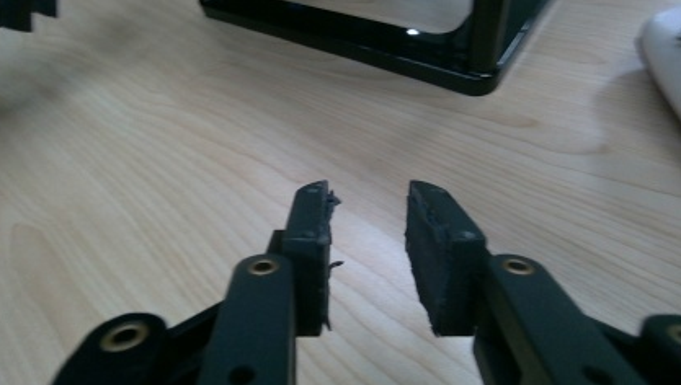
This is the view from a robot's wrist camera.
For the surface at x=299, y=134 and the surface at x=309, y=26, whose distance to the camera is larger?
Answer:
The surface at x=309, y=26
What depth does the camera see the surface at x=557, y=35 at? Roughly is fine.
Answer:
Approximately 21 cm
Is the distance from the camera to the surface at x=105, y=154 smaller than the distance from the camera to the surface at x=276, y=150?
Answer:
No
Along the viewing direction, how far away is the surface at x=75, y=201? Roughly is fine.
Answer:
Approximately 23 cm
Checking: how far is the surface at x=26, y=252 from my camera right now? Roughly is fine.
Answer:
Approximately 22 cm
